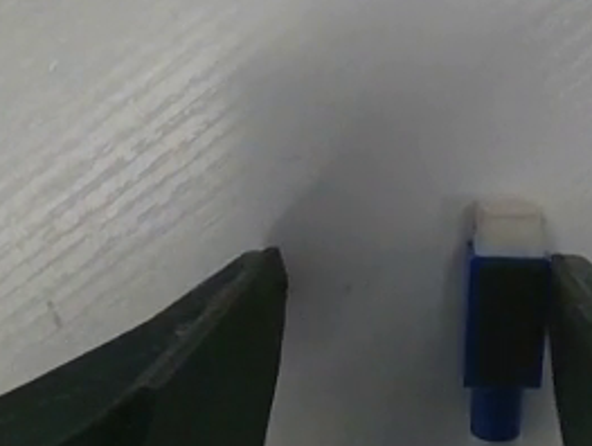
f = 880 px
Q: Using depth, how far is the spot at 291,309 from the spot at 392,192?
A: 2.7 centimeters
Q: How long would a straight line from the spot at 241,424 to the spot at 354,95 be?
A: 5.6 centimeters
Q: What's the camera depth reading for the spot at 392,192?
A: 14.9 centimeters
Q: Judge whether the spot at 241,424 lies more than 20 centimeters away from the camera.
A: nope
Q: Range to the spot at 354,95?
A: 14.6 centimeters
